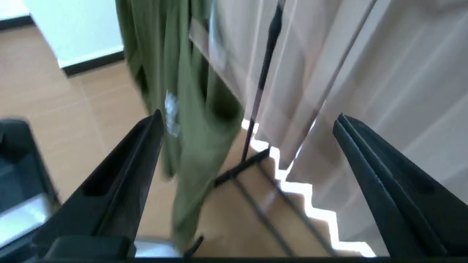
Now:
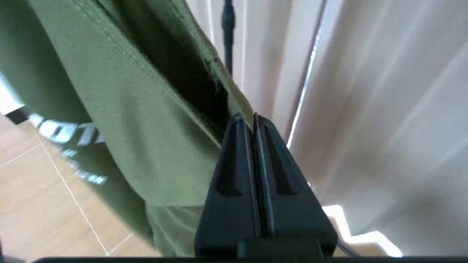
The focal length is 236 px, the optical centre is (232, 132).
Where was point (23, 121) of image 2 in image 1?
[73, 76]
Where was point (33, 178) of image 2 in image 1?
[73, 127]
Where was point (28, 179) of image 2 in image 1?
[69, 127]
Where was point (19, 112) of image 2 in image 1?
[71, 68]
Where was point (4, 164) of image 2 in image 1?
[52, 110]
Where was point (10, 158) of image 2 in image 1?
[58, 106]
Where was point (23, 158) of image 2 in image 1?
[68, 108]
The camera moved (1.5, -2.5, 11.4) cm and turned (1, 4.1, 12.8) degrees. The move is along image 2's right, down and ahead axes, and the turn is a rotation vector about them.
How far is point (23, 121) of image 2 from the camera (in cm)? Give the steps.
Same point in image 1: (73, 76)
Lens distortion: too large to triangulate
Depth by eye ≈ 142.2 cm
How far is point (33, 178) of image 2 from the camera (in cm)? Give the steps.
Same point in image 1: (73, 127)
Lens distortion: too large to triangulate
Depth by eye ≈ 121.0 cm
